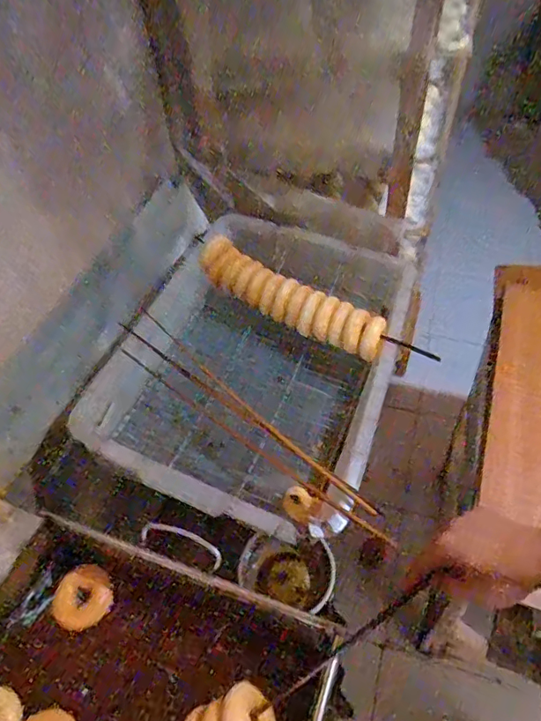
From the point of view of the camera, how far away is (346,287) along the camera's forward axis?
1267 millimetres

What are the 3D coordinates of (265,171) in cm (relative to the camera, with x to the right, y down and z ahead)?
(-1.1, -42.6, 113.6)

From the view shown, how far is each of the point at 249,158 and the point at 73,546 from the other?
0.851 m

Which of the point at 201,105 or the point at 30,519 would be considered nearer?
the point at 30,519

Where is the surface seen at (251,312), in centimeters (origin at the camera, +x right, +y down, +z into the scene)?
(-4.0, -10.1, 105.7)

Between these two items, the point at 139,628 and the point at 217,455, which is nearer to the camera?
the point at 139,628

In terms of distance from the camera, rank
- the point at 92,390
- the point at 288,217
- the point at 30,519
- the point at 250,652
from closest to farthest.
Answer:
1. the point at 250,652
2. the point at 30,519
3. the point at 92,390
4. the point at 288,217

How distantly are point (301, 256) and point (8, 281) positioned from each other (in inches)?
26.37

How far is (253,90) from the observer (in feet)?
3.127

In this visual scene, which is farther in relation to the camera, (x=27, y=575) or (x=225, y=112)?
(x=225, y=112)

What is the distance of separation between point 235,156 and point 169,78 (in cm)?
20.2

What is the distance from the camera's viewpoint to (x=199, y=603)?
751 millimetres

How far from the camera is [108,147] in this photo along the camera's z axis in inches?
37.46

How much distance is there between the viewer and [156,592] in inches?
30.37

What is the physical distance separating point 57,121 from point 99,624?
81.3 cm

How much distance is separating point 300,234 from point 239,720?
954 mm

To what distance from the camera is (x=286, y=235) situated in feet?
3.957

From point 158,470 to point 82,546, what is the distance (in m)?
0.170

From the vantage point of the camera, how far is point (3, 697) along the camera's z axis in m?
0.685

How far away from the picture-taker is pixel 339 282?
125.0cm

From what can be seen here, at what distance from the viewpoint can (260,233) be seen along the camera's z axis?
1.254 metres

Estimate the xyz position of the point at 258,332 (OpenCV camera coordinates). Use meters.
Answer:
(-0.025, -0.058, 1.048)

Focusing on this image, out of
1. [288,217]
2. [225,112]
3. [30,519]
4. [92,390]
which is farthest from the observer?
[288,217]
